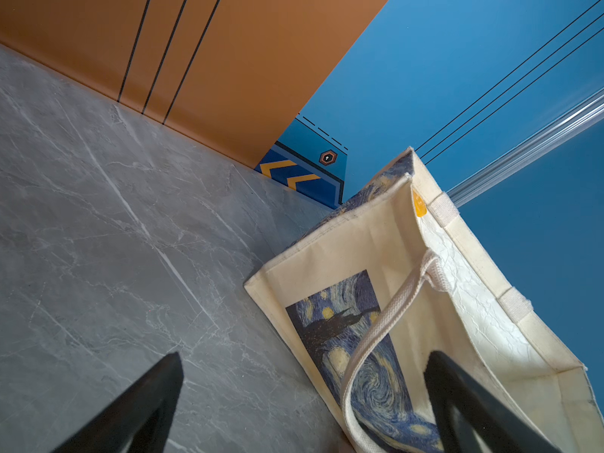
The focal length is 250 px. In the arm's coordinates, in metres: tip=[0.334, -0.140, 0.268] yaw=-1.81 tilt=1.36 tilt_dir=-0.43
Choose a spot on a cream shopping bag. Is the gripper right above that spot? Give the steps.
Cream shopping bag: pixel (393, 250)
Spot straight below the gripper: (116, 447)
Error right in the picture ~ 0.131 m
Error up in the picture ~ 0.136 m
Picture right, in the arm's axes = (cos(yaw), sin(yaw)) = (cos(-1.81), sin(-1.81)) = (-0.237, -0.972)
Picture up, in the arm's axes = (-sin(yaw), cos(yaw)) = (0.972, -0.237)
Move = error right * picture right + error up * picture up = 0.131 * (-0.237, -0.972) + 0.136 * (0.972, -0.237) = (0.101, -0.160) m
Goal = tip + move = (0.334, -0.140) + (0.101, -0.160) = (0.435, -0.300) m
Distance to move = sqrt(0.101**2 + (-0.160)**2) = 0.189 m
Lined up (within 0.02 m)? 0.189 >= 0.02, so no
